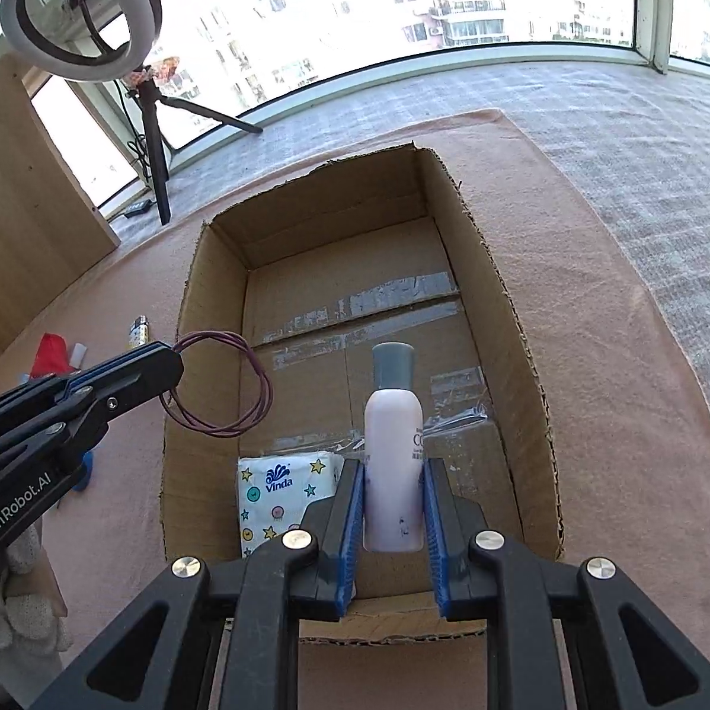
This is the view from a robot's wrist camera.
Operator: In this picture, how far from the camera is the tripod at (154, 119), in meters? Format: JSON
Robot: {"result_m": 0.296}
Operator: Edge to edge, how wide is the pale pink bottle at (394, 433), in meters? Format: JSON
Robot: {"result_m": 0.019}
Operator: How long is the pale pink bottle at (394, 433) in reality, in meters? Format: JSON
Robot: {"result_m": 0.072}
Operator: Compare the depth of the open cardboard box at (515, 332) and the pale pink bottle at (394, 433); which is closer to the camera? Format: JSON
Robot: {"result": "pale pink bottle"}
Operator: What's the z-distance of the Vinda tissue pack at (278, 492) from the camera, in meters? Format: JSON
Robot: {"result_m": 0.162}
